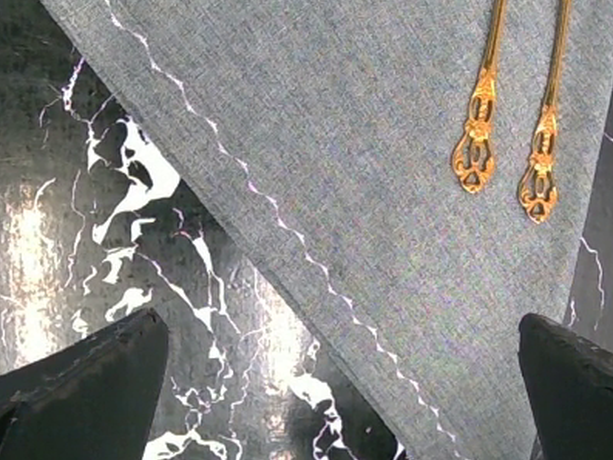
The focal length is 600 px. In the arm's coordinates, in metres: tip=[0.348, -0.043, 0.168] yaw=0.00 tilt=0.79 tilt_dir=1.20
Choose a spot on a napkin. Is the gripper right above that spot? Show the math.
Napkin: at (284, 20)
Going straight down, the gripper lands at: (241, 243)
Error right in the image ≈ 0.021 m
Error up in the image ≈ 0.105 m
Image right, in the arm's axes = (cos(yaw), sin(yaw)) = (cos(0.00), sin(0.00)) = (1.000, 0.000)
Image up, in the arm's axes = (-sin(yaw), cos(yaw)) = (0.000, 1.000)
Move = error right * image right + error up * image up = 0.021 * (1.000, 0.000) + 0.105 * (0.000, 1.000) = (0.021, 0.105) m
Goal = tip + move = (0.348, -0.043) + (0.021, 0.105) = (0.369, 0.062) m
Length of the move = sqrt(0.021^2 + 0.105^2) = 0.107 m
Lined up (within 0.02 m)? 0.107 >= 0.02, so no
